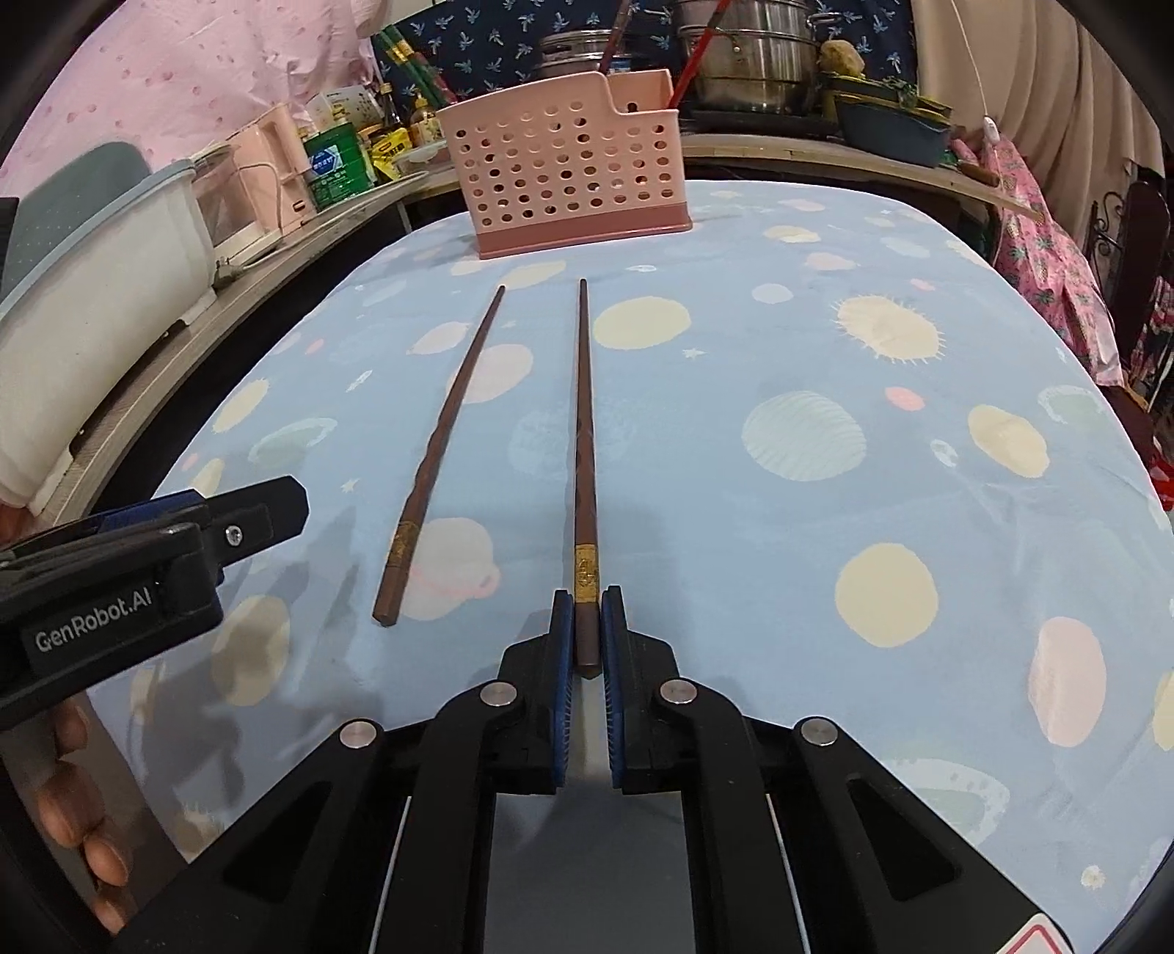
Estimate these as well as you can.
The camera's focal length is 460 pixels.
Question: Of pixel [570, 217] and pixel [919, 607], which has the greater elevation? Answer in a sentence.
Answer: It's pixel [570, 217].

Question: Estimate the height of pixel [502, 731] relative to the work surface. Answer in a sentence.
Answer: It's 4.5 centimeters up.

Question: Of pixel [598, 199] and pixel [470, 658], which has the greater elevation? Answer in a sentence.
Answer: It's pixel [598, 199].

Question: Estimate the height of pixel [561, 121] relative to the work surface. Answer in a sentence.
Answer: Its height is 10.5 centimeters.

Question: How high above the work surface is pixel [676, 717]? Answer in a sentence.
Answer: It's 4.1 centimeters up.

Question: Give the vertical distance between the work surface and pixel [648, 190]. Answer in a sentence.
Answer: It's 3.6 centimeters up.

